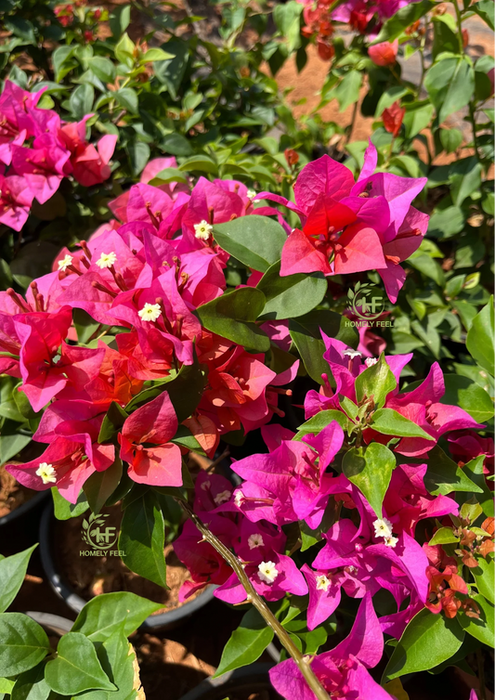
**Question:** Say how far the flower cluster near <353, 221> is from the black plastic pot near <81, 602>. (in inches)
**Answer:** 18.6

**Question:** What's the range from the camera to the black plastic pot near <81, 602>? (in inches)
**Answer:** 25.6

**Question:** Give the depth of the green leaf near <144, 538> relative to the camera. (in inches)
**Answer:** 17.2

